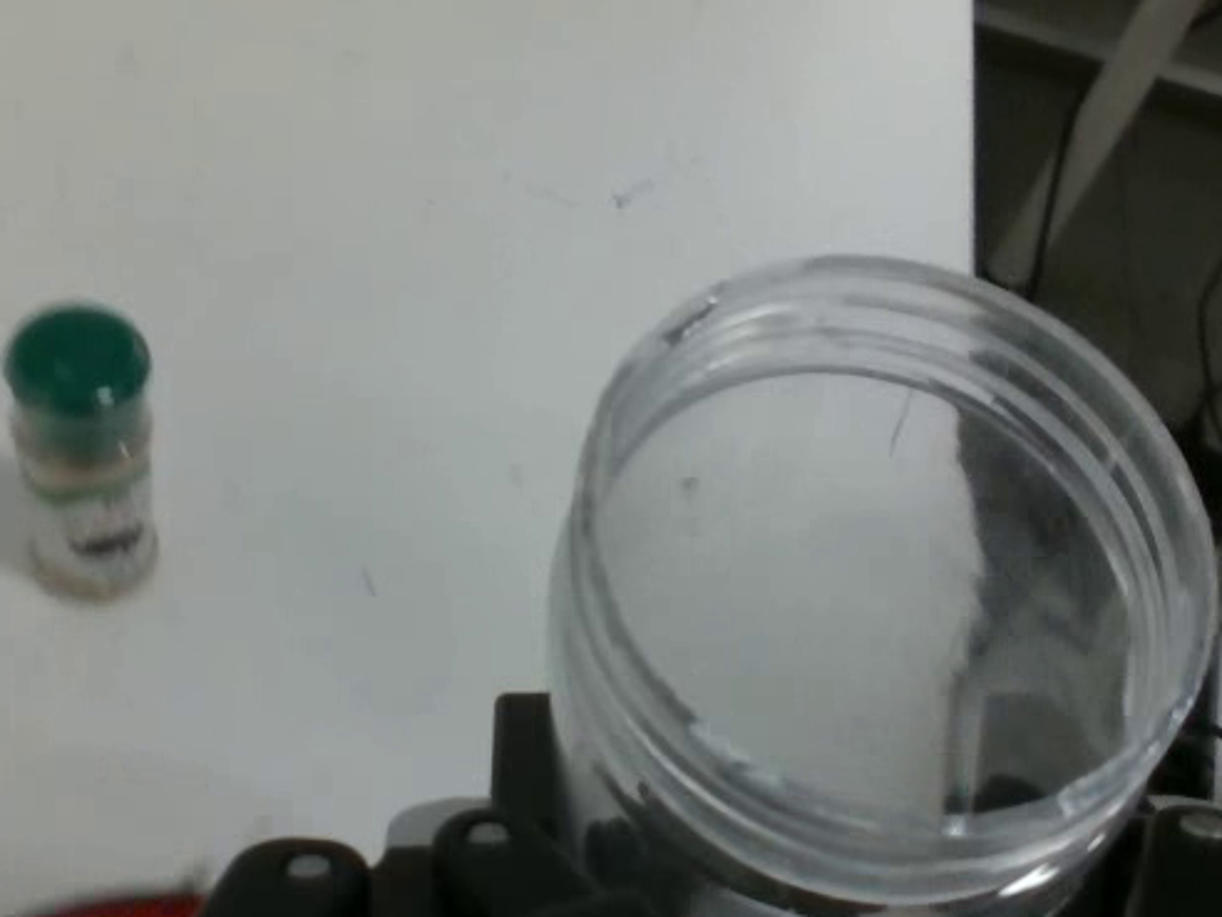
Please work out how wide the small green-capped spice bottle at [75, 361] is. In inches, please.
My estimate is 1.3 inches.
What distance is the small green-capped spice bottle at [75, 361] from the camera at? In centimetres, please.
Estimated at 39.2 centimetres.
